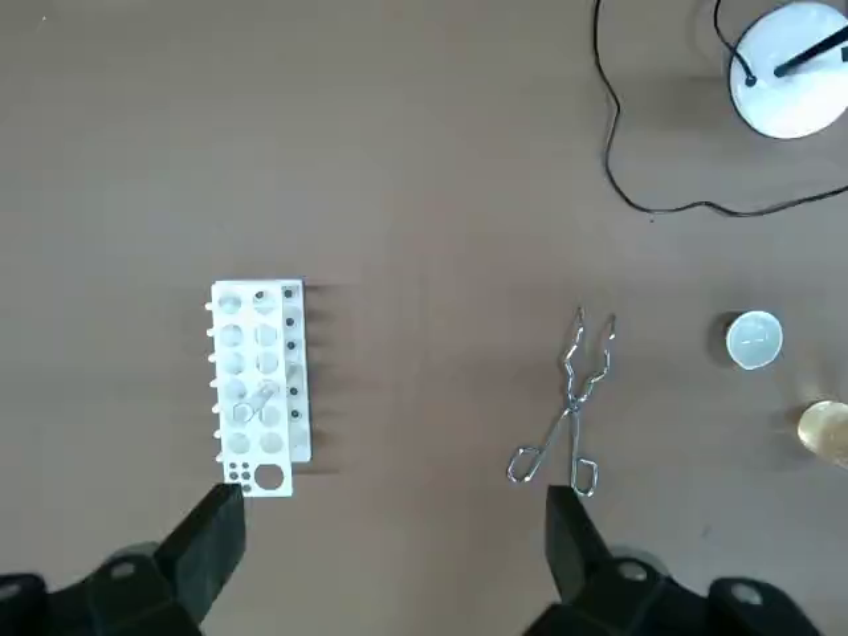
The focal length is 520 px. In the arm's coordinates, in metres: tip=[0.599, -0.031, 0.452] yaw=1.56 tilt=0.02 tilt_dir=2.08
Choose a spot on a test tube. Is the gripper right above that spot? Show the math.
Test tube: pixel (245, 410)
Going straight down, the gripper lands at: (417, 324)
Gap right in the picture ≈ -0.172 m
Gap up in the picture ≈ -0.075 m
Picture right, in the arm's axes = (cos(yaw), sin(yaw)) = (cos(1.56), sin(1.56)) = (0.011, 1.000)
Picture up, in the arm's axes = (-sin(yaw), cos(yaw)) = (-1.000, 0.011)
Move = gap right · picture right + gap up · picture up = -0.172 · (0.011, 1.000) + (-0.075) · (-1.000, 0.011) = (0.073, -0.173) m
New position = tip + move = (0.599, -0.031) + (0.073, -0.173) = (0.672, -0.204) m
Distance to move = √(0.073² + (-0.173)²) = 0.188 m
Lined up (within 0.02 m)? 0.188 ≥ 0.02, so no
